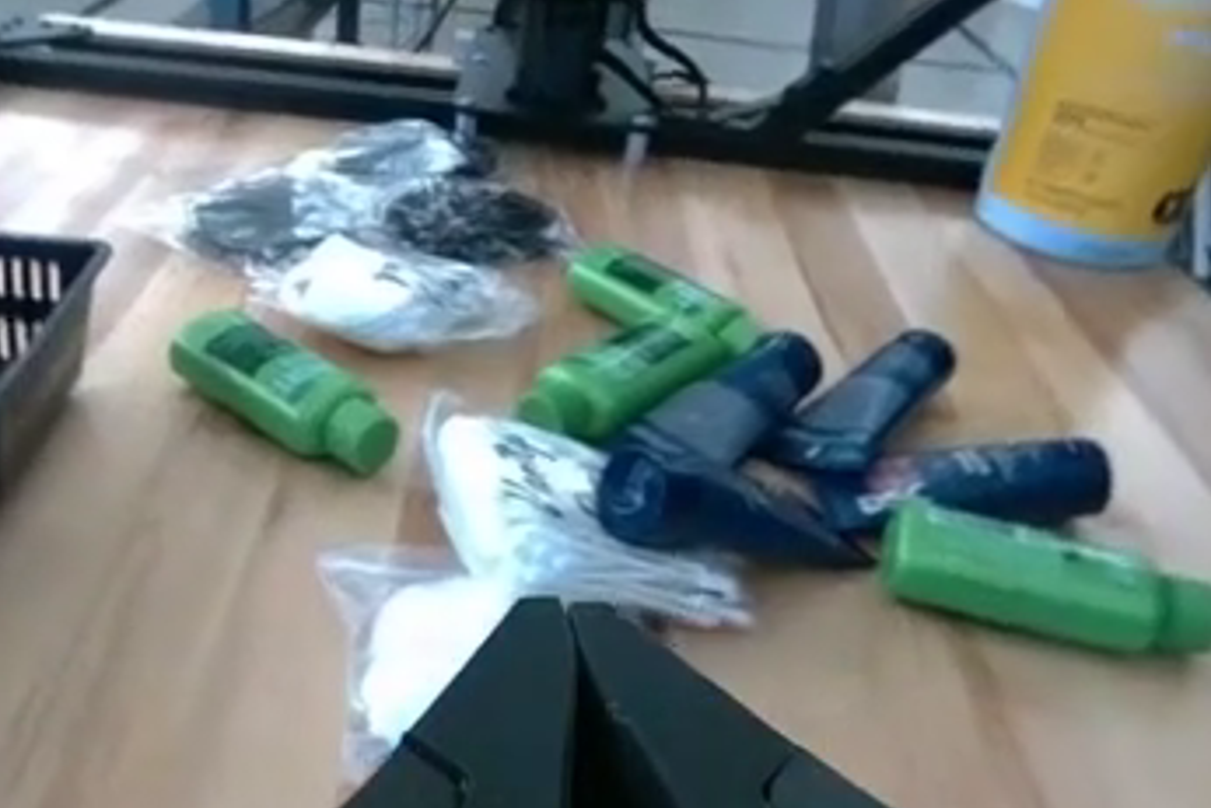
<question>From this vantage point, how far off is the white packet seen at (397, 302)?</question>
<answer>Roughly 48.5 cm.</answer>
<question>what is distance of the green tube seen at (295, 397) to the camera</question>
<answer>Roughly 40.9 cm.</answer>
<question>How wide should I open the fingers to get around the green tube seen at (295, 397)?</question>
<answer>Roughly 3.5 cm.</answer>
